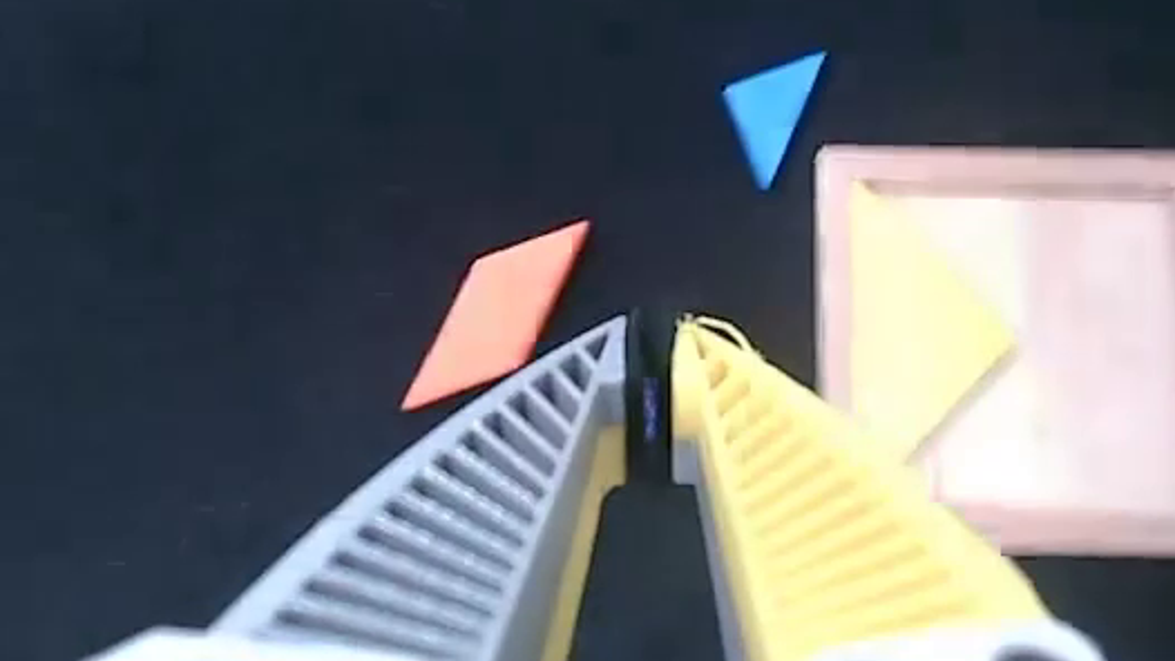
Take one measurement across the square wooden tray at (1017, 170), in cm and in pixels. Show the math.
Physical size ≈ 12.0 cm
Opposite edges: (1034, 150), (1034, 552)
Size in the image = 552 − 150 = 402 px
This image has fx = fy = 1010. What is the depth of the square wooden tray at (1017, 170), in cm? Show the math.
Distance from the camera = focal length × physical size ÷ size in the image = 1010 × 12.0 ÷ 402 = 30.1 cm
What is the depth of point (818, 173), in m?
0.319
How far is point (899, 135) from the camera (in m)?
0.325
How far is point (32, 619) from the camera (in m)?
0.304
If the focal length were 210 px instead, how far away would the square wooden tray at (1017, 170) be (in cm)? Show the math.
Distance from the camera = focal length × physical size ÷ size in the image = 210 × 12.0 ÷ 402 = 6.3 cm
